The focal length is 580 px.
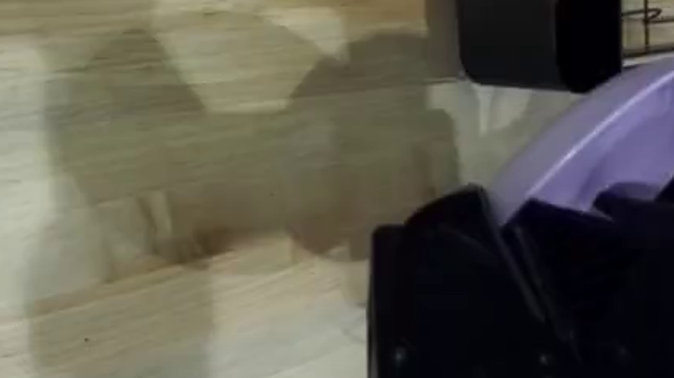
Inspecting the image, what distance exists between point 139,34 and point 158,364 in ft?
0.65

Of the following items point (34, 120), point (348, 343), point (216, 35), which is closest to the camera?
point (34, 120)

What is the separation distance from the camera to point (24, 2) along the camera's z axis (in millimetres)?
294

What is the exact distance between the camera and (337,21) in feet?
1.25

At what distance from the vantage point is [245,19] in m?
0.35

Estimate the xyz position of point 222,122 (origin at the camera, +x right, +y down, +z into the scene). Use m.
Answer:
(-0.069, -0.041, 0.355)

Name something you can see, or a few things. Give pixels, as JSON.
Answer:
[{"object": "plate", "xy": [607, 145]}]

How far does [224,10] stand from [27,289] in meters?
0.19

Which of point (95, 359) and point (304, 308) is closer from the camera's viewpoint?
point (95, 359)

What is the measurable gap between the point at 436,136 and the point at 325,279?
13.7 cm

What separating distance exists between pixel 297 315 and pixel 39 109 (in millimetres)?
207

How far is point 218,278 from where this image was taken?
37.3 centimetres

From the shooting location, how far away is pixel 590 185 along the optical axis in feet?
0.82

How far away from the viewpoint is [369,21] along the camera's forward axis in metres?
0.39

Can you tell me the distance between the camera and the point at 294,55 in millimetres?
370

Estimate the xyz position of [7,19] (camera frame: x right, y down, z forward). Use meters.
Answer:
(-0.163, -0.084, 0.291)

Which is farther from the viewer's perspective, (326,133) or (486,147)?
(486,147)

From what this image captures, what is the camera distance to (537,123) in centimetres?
49.1
